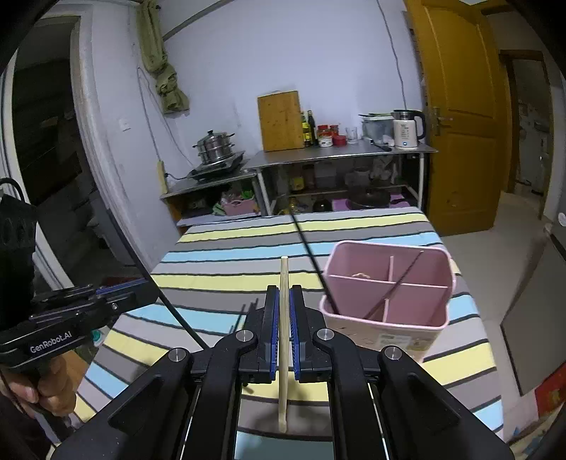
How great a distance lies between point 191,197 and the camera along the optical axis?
154.9 centimetres

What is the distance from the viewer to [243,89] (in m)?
1.34

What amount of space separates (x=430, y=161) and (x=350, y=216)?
104.3 centimetres

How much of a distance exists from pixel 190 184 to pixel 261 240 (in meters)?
1.07

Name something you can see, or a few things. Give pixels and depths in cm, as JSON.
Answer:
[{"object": "pink holder", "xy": [387, 294], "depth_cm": 21.9}, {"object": "wooden chopstick", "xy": [284, 318], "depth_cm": 11.4}]

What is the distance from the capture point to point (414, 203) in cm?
126.5

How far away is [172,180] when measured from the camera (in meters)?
1.47

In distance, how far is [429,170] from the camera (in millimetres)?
1149

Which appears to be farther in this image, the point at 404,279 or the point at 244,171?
the point at 244,171

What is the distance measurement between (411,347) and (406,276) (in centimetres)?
9.4

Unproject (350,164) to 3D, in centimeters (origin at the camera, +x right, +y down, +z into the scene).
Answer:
(51.2, -54.2, 149.6)

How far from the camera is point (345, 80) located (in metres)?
1.21

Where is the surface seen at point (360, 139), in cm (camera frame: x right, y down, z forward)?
(58.3, -71.9, 141.2)

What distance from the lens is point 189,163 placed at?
65.89 inches

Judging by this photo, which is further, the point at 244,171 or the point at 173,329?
the point at 244,171

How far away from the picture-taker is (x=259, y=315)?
0.09 meters

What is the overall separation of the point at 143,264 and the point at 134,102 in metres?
1.16

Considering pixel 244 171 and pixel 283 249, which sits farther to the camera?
pixel 244 171
